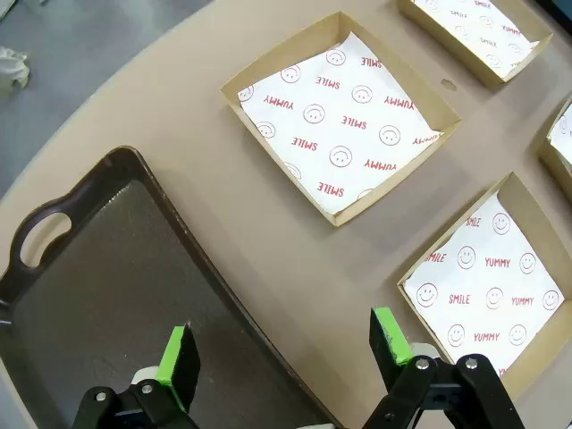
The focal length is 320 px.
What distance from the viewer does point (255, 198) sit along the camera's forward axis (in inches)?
10.01

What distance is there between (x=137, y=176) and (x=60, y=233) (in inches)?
4.18

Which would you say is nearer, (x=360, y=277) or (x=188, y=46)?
(x=360, y=277)

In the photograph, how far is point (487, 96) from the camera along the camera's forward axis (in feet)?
0.81

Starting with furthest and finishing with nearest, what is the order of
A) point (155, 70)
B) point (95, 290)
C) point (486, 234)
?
point (155, 70)
point (95, 290)
point (486, 234)

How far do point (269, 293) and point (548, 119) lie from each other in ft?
1.04

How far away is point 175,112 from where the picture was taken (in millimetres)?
276

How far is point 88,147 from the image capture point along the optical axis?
0.28 metres

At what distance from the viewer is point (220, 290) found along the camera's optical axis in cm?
23.8

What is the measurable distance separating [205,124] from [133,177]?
79 mm

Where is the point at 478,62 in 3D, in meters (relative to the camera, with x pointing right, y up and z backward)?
(0.174, 0.141, -0.230)

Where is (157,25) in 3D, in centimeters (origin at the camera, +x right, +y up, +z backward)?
(-46.7, 70.8, -97.4)

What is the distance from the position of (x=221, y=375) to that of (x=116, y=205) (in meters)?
0.17

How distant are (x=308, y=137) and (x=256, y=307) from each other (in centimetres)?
14.1

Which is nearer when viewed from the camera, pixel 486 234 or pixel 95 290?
pixel 486 234

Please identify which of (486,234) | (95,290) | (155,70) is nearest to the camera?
(486,234)

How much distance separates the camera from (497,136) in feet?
0.79

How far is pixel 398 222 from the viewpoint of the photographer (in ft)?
0.79

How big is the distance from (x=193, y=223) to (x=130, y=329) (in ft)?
0.35

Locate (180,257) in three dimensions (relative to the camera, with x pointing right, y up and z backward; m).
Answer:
(-0.084, -0.031, -0.248)

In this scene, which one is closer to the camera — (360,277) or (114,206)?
(360,277)

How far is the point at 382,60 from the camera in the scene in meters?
0.25

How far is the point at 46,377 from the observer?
0.806ft
